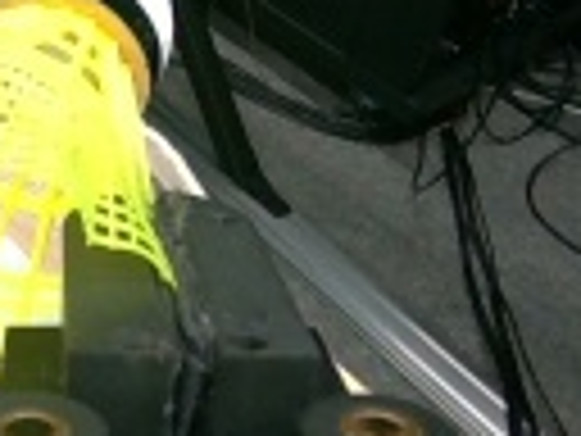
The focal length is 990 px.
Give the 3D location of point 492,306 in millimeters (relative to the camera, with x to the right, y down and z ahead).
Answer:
(268, 122, 1459)

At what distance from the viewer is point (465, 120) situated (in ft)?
5.79

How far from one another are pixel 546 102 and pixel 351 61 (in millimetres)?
385

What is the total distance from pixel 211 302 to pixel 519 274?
147.3cm

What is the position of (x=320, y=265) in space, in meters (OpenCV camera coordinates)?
(0.035, 0.067, 1.428)

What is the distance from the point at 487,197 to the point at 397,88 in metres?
0.22

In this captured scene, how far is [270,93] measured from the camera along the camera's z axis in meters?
1.69

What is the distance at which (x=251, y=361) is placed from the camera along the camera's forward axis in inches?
3.12

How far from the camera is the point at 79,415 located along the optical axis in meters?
0.07

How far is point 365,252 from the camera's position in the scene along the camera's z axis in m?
1.49

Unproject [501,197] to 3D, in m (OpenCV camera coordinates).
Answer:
(0.315, -0.032, 1.644)

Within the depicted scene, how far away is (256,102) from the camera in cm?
168.4

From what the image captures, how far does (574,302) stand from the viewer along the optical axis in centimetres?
151.3

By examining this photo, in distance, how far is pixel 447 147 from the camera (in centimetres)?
169.0

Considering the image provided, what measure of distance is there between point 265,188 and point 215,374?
4.648ft

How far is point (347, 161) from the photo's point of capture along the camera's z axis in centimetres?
162.3
